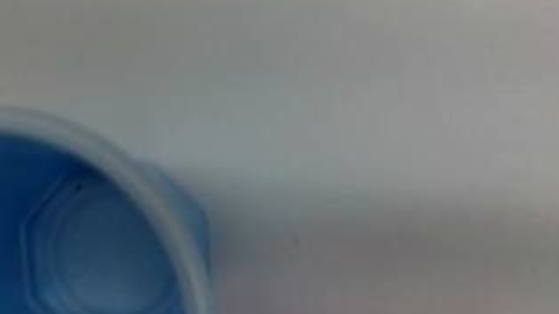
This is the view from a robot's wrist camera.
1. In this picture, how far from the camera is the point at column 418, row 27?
193 mm from the camera.
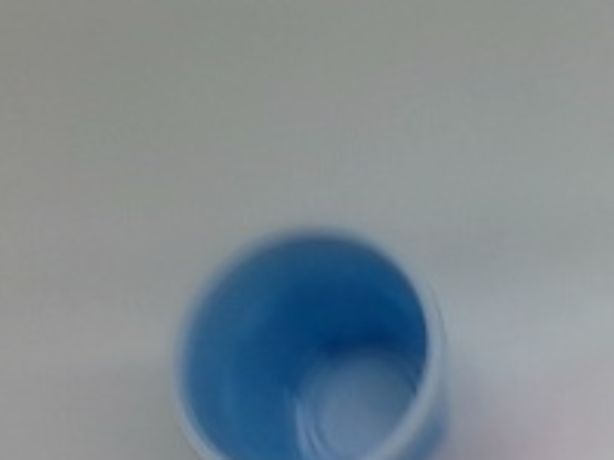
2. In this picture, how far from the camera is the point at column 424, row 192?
456 mm from the camera.
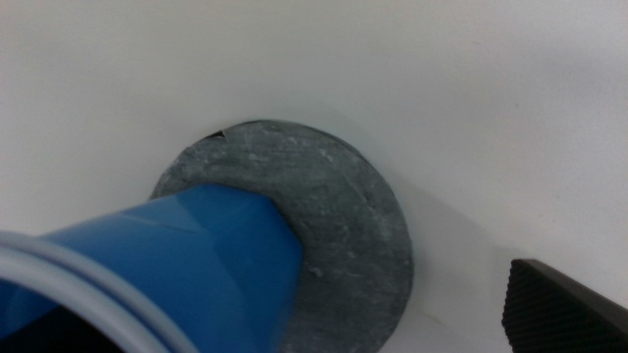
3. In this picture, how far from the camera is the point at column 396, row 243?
129 mm from the camera.
